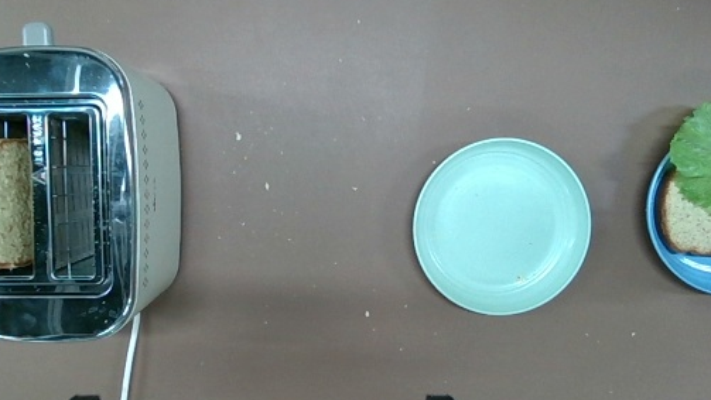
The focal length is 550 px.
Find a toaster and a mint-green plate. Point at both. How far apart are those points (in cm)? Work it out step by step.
Toaster: at (95, 122), depth ≈ 44.6 cm
Mint-green plate: at (501, 225), depth ≈ 62.4 cm
Offset across the image ≈ 40.7 cm
Depth offset = 62.4 - 44.6 = 17.8 cm
Straight-line distance = √(offset across the image² + depth offset²) = √(40.7² + 17.8²) = 44.4 cm
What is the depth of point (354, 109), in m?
0.62
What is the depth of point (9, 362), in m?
0.65
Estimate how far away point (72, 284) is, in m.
0.46
